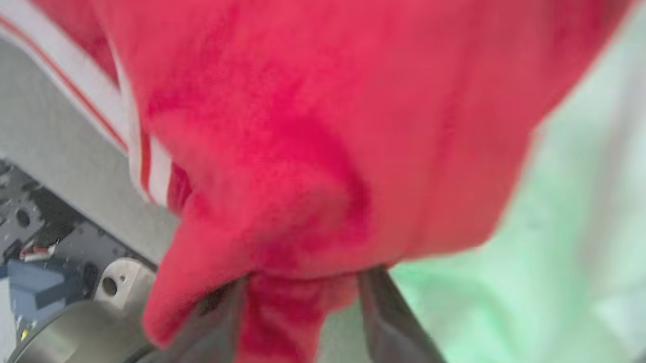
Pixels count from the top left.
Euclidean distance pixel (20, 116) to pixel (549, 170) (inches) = 9.3
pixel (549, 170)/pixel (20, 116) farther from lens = pixel (20, 116)
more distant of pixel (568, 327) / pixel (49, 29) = pixel (49, 29)
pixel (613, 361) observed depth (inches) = 4.6
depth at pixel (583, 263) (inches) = 4.5
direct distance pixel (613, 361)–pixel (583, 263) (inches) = 1.5
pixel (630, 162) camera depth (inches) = 4.1
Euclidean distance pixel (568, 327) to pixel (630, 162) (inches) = 2.2
